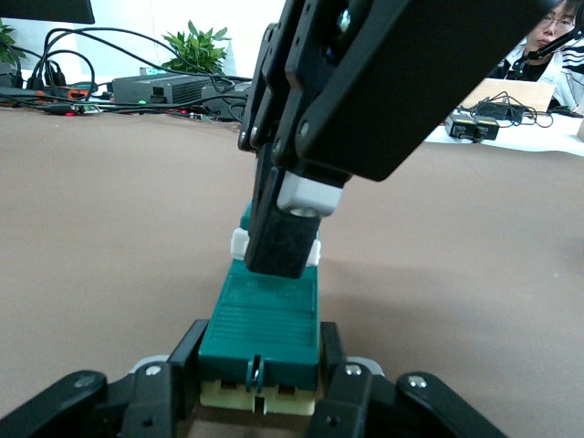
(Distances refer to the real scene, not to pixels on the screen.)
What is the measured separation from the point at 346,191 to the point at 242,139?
20.0 cm

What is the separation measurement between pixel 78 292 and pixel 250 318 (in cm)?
11.5

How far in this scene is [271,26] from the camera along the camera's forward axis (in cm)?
15.6

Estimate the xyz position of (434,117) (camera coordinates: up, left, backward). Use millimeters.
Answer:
(30, -40, -100)

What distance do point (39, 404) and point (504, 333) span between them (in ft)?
0.67

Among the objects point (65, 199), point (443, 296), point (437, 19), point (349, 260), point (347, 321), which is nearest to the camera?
point (437, 19)

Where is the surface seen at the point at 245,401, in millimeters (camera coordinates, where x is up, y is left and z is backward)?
(-66, 18, -130)

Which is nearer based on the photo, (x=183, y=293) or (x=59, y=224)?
(x=183, y=293)

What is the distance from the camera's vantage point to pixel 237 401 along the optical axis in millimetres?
131

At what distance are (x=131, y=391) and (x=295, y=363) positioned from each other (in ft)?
0.17

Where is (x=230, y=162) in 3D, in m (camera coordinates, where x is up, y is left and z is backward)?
(0.071, 0.076, -0.417)

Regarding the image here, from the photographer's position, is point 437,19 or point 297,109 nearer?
point 437,19

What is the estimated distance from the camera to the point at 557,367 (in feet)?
0.55

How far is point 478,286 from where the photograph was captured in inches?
8.87

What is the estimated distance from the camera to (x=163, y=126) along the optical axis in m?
0.56

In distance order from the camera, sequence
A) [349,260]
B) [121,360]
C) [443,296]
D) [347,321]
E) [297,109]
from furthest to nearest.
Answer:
[349,260] > [443,296] > [347,321] > [121,360] > [297,109]

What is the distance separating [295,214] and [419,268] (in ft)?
0.45

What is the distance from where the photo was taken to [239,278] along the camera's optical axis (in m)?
0.16

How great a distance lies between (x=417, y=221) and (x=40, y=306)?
0.27 meters

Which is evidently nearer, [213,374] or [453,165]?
[213,374]

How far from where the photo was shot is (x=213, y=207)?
0.30 metres

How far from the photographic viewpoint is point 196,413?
0.13 m

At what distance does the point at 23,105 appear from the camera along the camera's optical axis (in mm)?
616
